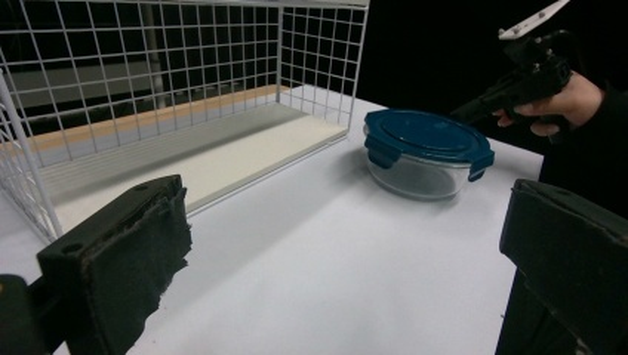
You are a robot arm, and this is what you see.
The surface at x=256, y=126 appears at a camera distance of 48.3 centimeters.
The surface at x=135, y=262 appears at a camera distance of 6.7 centimeters.
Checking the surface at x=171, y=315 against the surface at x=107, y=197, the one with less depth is the surface at x=171, y=315.
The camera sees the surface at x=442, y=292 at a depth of 26.2 centimeters.
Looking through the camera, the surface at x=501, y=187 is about 42.8 centimeters away.
